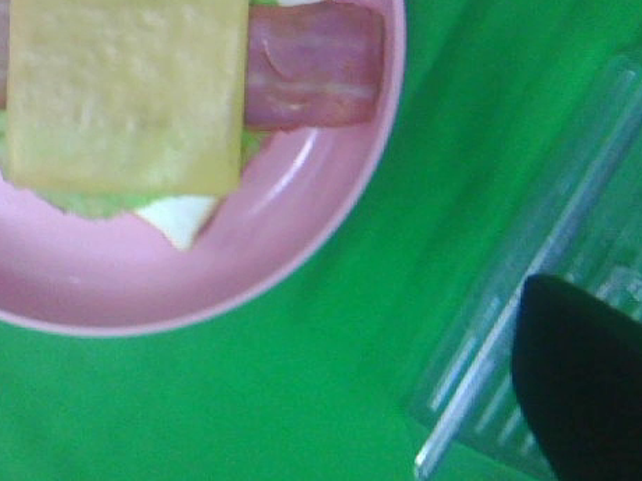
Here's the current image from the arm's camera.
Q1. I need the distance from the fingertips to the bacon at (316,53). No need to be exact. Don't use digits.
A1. Fifteen centimetres

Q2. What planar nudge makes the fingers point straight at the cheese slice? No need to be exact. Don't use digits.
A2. Three centimetres to the left and one centimetre up

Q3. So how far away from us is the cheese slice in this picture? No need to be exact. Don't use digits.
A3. Twenty-four centimetres

